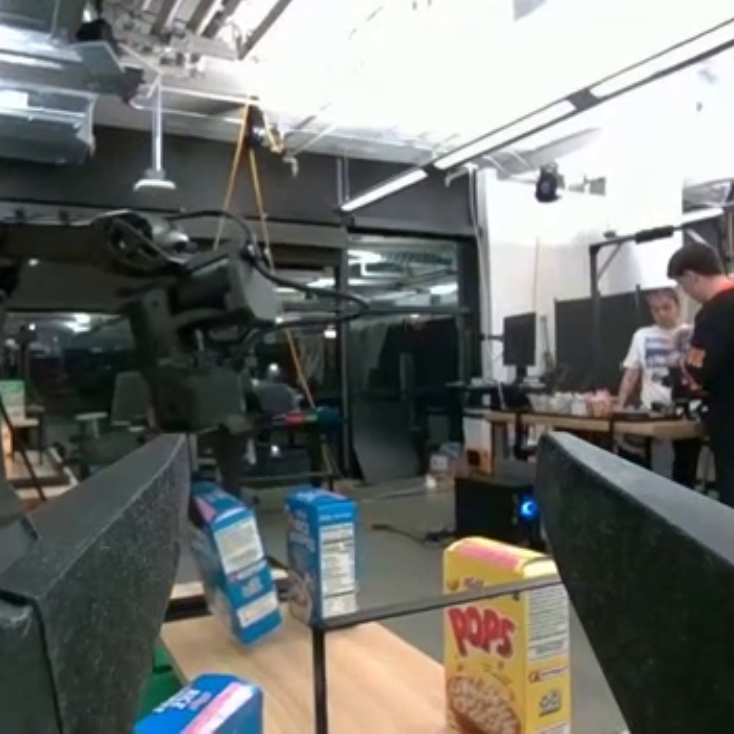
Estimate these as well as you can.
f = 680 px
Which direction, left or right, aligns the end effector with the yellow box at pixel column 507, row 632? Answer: Right
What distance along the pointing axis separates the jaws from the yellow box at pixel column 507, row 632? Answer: 9.7 in
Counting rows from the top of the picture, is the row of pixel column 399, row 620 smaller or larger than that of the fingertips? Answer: Larger
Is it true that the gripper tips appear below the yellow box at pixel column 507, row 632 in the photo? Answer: No
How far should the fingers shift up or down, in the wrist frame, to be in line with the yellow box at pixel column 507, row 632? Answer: Down: 10.3 in
